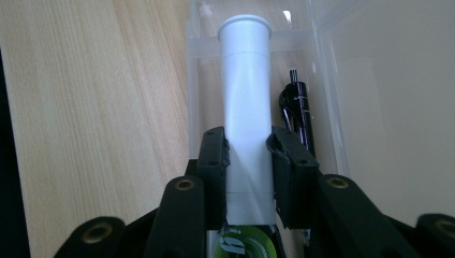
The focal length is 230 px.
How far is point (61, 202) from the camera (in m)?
0.14
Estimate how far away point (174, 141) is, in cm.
13.9
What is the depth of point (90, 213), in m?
0.13
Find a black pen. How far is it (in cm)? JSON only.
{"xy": [296, 110], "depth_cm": 12.8}
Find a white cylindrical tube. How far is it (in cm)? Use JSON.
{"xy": [246, 97], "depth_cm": 9.4}
